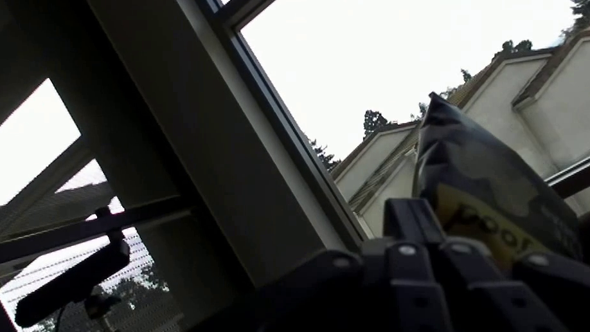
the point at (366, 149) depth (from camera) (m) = 1.41
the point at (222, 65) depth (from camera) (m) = 1.38
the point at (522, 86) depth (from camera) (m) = 1.23
